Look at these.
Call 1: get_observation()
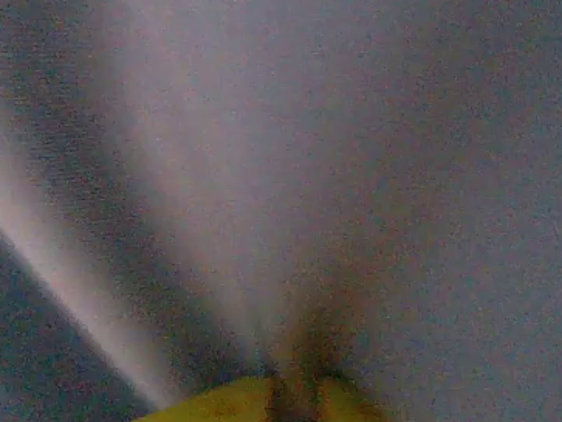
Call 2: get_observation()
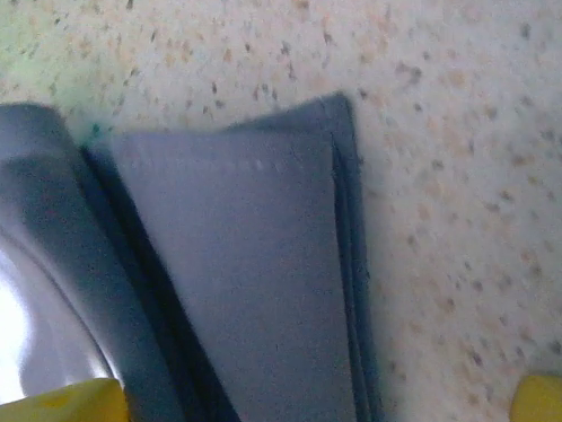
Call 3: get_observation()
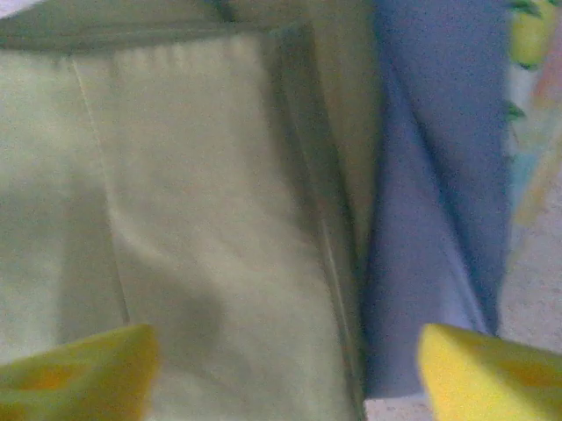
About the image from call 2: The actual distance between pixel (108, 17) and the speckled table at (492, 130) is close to 11.8cm.
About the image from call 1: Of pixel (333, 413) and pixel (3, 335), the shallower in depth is pixel (333, 413).
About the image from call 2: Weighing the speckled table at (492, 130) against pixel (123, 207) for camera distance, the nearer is the speckled table at (492, 130).
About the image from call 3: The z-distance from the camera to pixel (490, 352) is 7.1cm.
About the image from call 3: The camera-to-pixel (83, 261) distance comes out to 15.5cm.
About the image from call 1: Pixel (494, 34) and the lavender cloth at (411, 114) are 1.3cm apart.
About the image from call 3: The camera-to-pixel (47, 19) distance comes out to 14.5cm.
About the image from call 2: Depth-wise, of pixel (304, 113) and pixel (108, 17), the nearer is pixel (304, 113).
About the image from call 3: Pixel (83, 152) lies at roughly 14.4cm from the camera.
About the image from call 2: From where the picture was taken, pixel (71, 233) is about 10.4cm away.
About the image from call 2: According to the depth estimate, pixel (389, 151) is 9.8cm from the camera.
